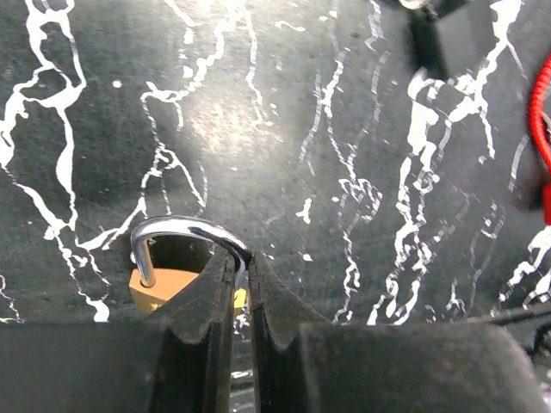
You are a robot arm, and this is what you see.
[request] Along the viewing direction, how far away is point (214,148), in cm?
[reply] 18.9 cm.
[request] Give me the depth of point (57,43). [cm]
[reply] About 14.5 cm.
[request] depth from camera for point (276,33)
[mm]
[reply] Estimated at 174 mm.
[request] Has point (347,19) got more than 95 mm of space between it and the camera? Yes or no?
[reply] yes
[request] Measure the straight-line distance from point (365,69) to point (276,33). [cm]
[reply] I get 5.2 cm.
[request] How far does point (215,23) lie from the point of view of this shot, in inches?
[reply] Point (215,23) sits about 6.4 in away.
